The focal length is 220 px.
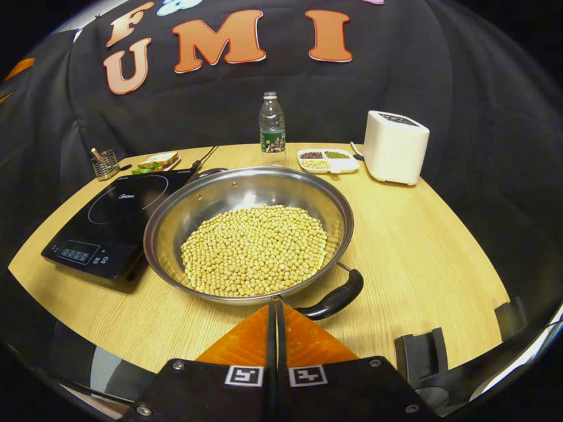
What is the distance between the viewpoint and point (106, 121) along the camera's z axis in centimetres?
63.6

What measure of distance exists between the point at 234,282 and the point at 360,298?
0.139 metres

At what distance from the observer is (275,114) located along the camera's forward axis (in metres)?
0.416

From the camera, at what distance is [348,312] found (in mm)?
192

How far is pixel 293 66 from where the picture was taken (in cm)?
57.3

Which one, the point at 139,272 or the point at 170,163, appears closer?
the point at 139,272

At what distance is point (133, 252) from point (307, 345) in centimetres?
23.0

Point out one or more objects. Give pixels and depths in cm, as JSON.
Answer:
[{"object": "bottle", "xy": [272, 123], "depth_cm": 42.3}, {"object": "pot", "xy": [249, 233], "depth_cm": 28.3}, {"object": "table", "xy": [421, 250], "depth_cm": 26.0}, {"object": "induction cooktop", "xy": [110, 220], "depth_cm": 26.6}]

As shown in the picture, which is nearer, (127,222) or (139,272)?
(139,272)

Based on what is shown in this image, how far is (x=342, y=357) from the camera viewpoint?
7.3cm

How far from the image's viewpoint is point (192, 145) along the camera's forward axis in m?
0.767

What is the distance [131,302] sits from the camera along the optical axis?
185 millimetres

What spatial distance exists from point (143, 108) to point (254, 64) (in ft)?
1.580

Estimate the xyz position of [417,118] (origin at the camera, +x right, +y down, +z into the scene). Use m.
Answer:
(0.511, -0.392, 0.609)

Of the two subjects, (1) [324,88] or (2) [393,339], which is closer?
(2) [393,339]

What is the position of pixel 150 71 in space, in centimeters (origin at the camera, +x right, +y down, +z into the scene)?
(-49.1, -61.6, 53.1)

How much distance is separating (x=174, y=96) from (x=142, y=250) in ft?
2.348

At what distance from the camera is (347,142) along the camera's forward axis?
0.737m
